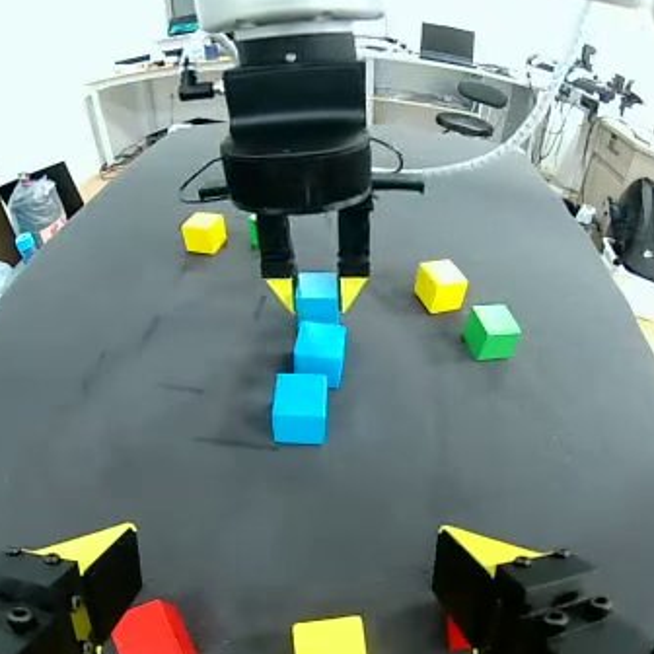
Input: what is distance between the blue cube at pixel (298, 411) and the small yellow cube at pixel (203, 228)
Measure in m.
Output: 0.221
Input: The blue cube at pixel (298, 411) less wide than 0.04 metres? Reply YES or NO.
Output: YES
